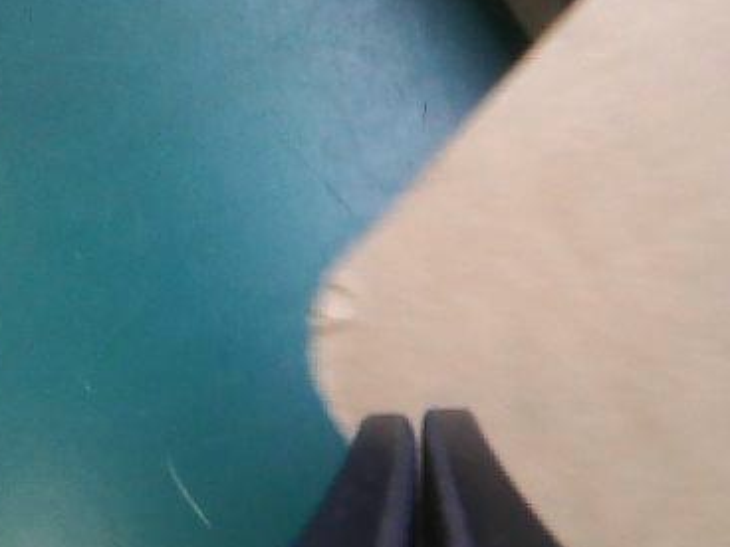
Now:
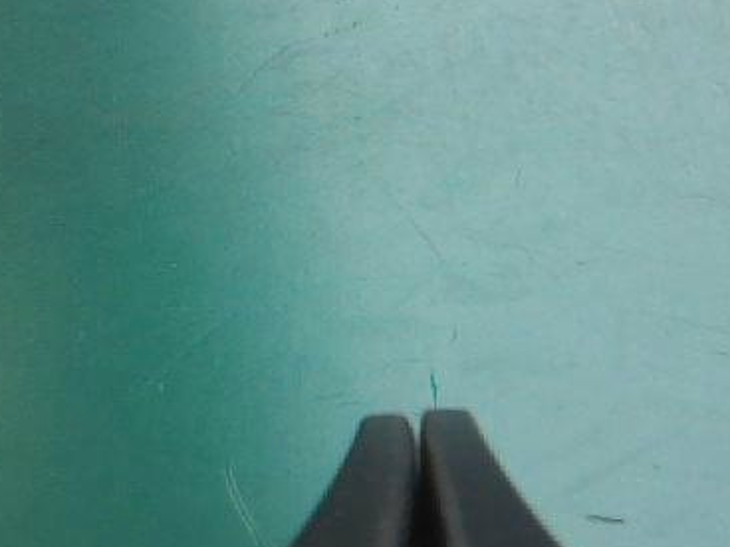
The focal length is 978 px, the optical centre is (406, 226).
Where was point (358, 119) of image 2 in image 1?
[248, 62]
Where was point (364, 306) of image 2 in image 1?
[280, 275]
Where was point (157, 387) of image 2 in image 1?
[89, 384]
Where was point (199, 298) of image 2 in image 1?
[114, 285]
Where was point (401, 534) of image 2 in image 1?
on the gripper
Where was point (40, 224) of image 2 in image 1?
out of view
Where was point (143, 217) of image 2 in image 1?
[40, 201]
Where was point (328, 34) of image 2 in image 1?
out of view
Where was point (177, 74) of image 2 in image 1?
[45, 26]
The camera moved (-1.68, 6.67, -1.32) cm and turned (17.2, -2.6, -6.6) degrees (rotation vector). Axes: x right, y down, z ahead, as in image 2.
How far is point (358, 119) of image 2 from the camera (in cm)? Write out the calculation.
In image 1: (248, 62)
Lens distortion: small
With the camera's turn undone = (248, 62) rotated by (-17.2, 2.6, 6.6) degrees = (297, 343)
Shift in y = 343 - 119 = 224 px
Pixels from centre = 343 - 226 = 117 px
Depth = (focal length * move down - pixels from centre * move ahead) / shift = (978 * 6.67 - 117 * (-1.32)) / 224 = (6523.26 - (-154.44)) / 224 = 6677.7 / 224 = 29.8 cm
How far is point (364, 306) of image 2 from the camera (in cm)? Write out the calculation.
In image 1: (280, 275)
Lens distortion: small
With the camera's turn undone = (280, 275) rotated by (-17.2, 2.6, 6.6) degrees = (296, 568)
Shift in y = 568 - 306 = 262 px
Pixels from centre = 568 - 226 = 342 px
Depth = (focal length * move down - pixels from centre * move ahead) / shift = (978 * 6.67 - 342 * (-1.32)) / 262 = (6523.26 - (-451.44)) / 262 = 6974.7 / 262 = 26.6 cm
